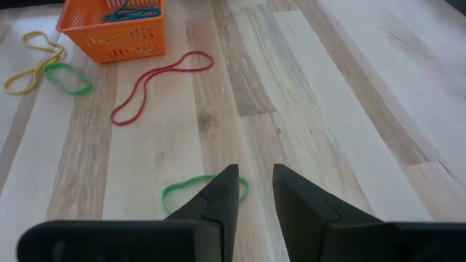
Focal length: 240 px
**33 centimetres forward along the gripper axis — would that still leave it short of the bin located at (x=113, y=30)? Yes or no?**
no

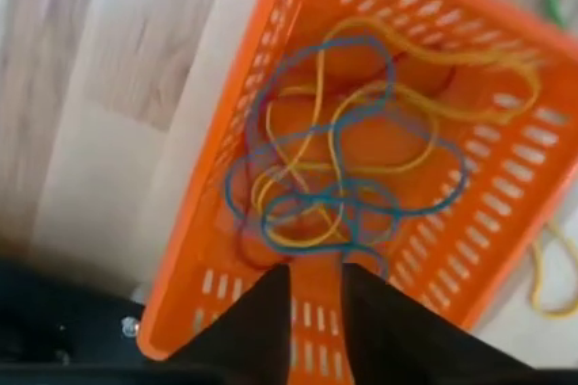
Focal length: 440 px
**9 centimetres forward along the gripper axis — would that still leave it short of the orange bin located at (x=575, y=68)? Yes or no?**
no

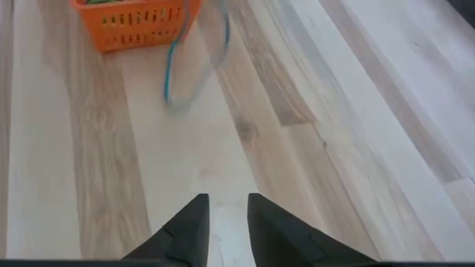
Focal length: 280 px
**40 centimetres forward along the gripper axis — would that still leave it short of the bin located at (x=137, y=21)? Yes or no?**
no

